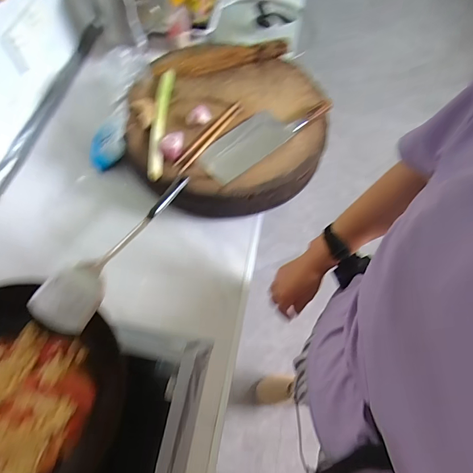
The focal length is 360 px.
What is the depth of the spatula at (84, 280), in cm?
61.7
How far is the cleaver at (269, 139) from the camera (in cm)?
78.5
